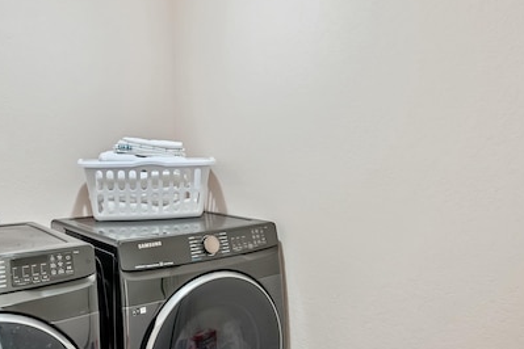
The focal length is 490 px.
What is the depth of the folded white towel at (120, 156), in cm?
198.6
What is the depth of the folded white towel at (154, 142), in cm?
206.8
